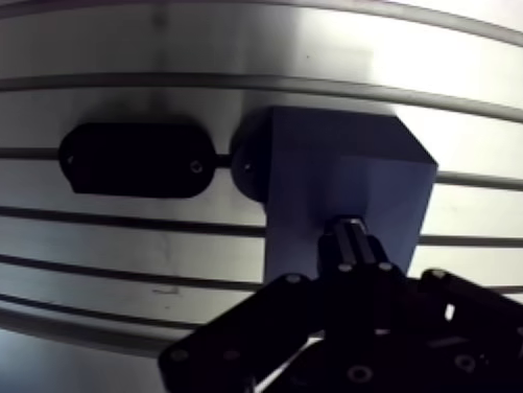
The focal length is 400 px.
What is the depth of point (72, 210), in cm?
26.1
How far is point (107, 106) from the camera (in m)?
0.225
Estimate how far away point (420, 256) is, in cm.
28.0
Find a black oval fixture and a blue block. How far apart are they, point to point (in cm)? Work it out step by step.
Black oval fixture: pixel (133, 160), depth ≈ 23.1 cm
Blue block: pixel (341, 172), depth ≈ 17.0 cm
Gap across the image ≈ 11.5 cm
Depth gap = 23.1 - 17.0 = 6.1 cm
Straight-line distance = √(gap across the image² + depth gap²) = √(11.5² + 6.1²) = 13.0 cm
